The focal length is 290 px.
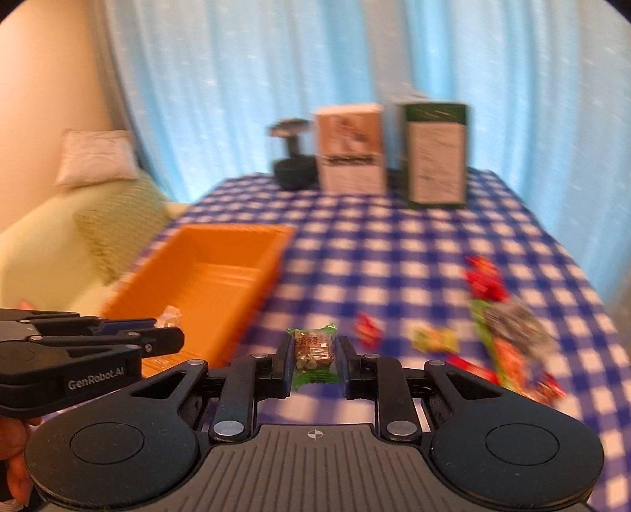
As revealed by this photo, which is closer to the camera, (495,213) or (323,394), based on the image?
(323,394)

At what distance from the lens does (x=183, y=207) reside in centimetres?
125.3

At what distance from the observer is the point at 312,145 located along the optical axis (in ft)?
2.18

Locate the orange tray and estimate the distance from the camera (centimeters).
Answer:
[237, 244], 44.9 centimeters

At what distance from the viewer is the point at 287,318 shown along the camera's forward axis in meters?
0.37

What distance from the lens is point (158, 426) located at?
0.172ft

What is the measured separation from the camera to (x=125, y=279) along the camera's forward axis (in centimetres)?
48.7

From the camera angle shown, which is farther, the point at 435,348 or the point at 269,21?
the point at 269,21

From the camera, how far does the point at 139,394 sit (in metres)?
0.07

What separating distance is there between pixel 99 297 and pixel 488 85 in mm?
1576

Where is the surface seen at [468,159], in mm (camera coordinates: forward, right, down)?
(447, 275, -202)

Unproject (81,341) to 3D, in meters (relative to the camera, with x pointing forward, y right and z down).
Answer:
(0.103, -0.109, 0.032)

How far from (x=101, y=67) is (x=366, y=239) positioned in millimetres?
1732

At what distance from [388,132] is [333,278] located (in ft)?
1.32

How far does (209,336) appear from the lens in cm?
35.8

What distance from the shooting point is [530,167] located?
64.2cm

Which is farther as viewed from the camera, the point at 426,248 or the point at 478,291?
the point at 426,248

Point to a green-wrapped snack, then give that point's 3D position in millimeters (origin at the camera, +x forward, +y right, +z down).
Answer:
[314,355], at (134, 0, 39)

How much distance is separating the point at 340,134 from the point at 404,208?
0.653 ft
